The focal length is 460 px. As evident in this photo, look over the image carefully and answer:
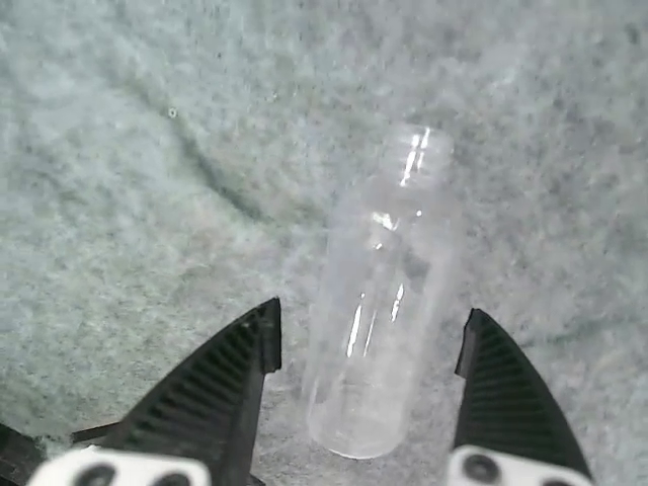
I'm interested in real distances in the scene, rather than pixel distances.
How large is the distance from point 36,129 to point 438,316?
6.19 inches

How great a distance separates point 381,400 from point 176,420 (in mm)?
124

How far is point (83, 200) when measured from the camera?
16.2 cm

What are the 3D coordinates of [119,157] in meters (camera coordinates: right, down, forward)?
(-0.072, -0.029, 0.155)

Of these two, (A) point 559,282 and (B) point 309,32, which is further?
(A) point 559,282

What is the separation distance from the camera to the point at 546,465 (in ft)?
0.251

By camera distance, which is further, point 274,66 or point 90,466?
point 274,66

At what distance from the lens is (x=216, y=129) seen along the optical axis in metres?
0.151

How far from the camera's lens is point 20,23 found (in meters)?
0.138

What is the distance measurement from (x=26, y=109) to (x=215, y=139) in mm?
61

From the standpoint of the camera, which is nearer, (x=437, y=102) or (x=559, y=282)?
(x=437, y=102)

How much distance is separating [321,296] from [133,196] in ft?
0.253

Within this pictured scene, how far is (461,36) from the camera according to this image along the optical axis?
14.0cm

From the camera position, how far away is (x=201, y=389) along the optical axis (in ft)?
0.317

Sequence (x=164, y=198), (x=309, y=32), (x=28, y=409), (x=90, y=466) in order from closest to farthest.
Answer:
(x=90, y=466), (x=309, y=32), (x=164, y=198), (x=28, y=409)

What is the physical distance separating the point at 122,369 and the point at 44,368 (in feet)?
0.115

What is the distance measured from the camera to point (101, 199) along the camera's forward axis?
6.35 inches

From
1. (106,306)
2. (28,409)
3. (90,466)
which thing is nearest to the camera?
(90,466)

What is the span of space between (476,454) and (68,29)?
15.8 centimetres

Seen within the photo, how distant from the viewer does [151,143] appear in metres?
0.153

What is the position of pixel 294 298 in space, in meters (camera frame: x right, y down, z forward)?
(-0.016, 0.021, 0.179)

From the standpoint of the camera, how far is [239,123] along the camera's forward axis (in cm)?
15.0

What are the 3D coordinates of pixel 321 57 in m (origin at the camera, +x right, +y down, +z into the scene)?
(-0.004, -0.058, 0.142)
